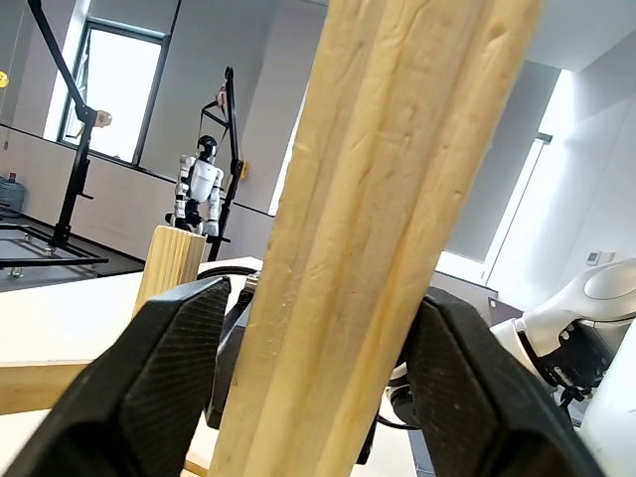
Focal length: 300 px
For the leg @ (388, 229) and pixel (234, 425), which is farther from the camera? It would be pixel (234, 425).
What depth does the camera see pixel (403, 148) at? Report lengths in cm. Around 7.0 cm.
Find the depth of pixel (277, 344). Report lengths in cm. Depth: 8.3 cm.
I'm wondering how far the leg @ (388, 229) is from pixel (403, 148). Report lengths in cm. They're about 1.9 cm apart.
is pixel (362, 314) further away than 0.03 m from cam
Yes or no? yes
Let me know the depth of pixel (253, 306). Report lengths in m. 0.082 m, roughly.
